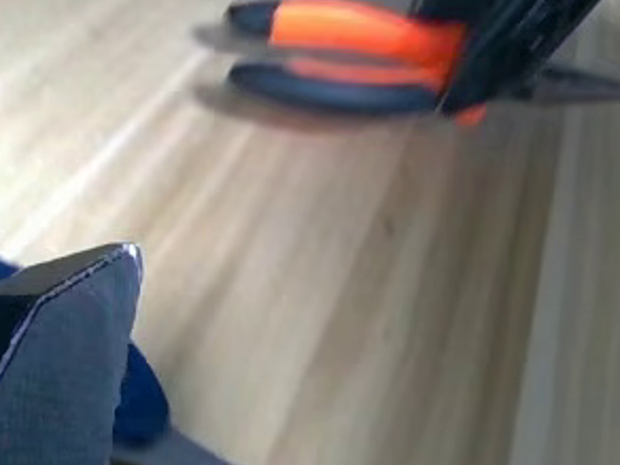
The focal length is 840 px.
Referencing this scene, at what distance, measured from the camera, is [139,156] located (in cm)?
24.9

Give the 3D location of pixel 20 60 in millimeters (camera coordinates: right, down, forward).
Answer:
(-91, -54, 264)

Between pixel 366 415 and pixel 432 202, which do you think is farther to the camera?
pixel 432 202

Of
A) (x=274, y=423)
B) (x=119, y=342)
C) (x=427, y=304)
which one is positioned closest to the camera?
(x=119, y=342)

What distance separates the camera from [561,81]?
34.9 cm

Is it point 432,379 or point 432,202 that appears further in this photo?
point 432,202

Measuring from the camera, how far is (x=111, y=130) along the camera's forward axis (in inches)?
10.00

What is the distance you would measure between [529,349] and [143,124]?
5.27 inches

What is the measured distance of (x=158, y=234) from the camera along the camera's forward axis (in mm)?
231

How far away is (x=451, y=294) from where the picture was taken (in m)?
0.246

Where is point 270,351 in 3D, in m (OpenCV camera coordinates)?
(-0.010, 0.030, 0.215)

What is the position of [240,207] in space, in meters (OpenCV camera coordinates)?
(-0.020, -0.007, 0.247)

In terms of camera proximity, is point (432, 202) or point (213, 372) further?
point (432, 202)

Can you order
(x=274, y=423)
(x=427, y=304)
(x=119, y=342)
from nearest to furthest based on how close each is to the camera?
(x=119, y=342) < (x=274, y=423) < (x=427, y=304)

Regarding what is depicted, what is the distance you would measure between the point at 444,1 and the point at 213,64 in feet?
0.273

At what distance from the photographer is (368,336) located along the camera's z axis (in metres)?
0.227

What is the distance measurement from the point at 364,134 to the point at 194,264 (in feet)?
0.284

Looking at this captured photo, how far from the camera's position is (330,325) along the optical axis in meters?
0.226

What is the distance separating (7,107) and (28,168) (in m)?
0.026

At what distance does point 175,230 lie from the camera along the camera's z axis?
23.4 centimetres

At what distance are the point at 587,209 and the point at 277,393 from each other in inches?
5.74

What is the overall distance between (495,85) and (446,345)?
0.339 ft

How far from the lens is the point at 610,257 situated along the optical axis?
0.280 meters
